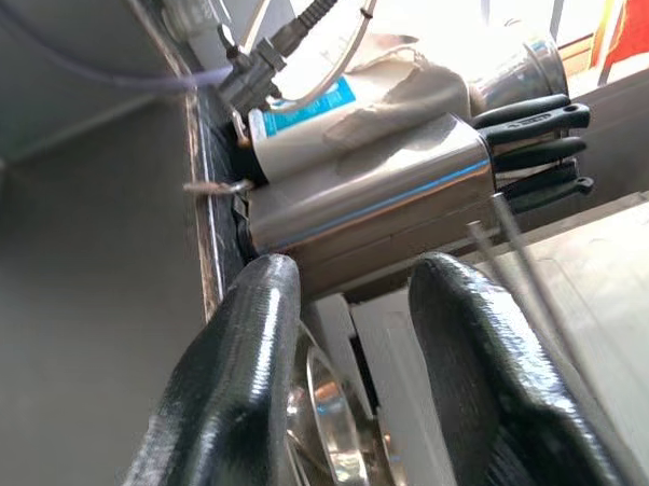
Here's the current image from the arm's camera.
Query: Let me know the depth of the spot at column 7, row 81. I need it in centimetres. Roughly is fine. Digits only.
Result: 39
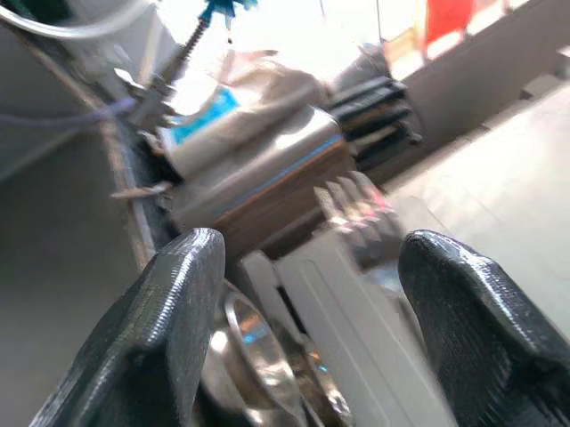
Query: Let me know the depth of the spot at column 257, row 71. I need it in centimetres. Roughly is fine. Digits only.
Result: 49
